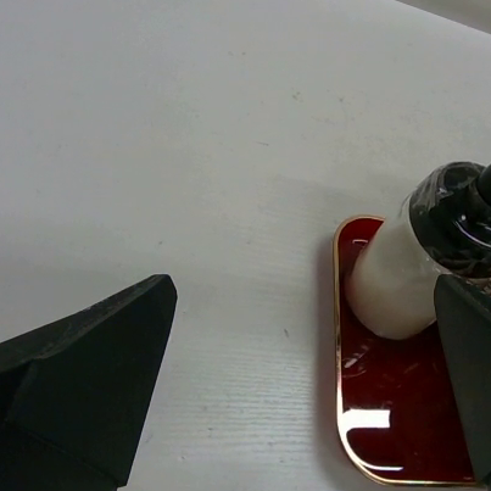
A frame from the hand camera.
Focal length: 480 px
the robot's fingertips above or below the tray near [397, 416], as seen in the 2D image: Above.
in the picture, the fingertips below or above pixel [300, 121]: Below.
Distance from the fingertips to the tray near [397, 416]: 166 mm.
